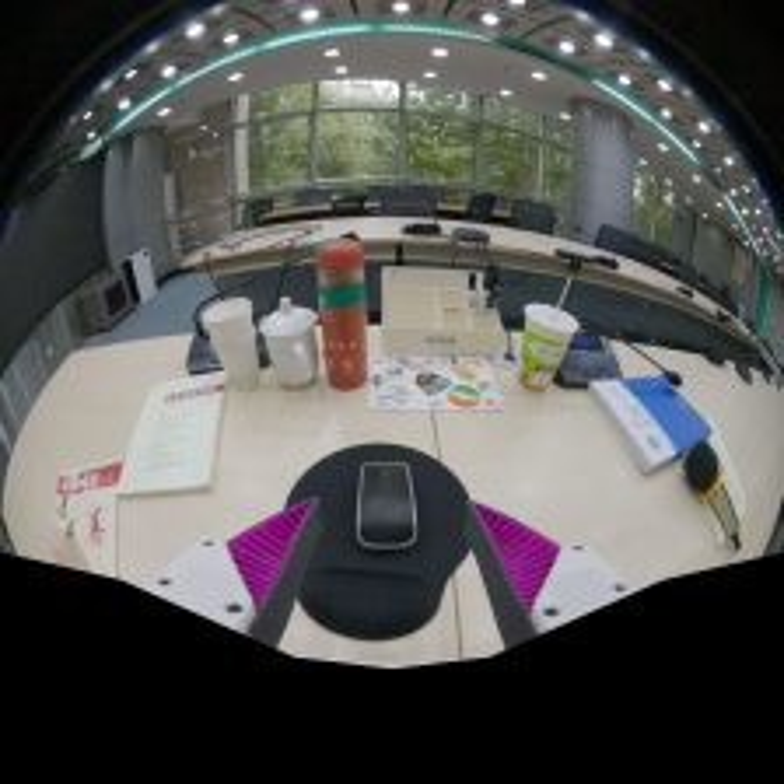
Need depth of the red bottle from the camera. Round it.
36 centimeters
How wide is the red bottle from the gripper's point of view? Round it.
6 centimeters
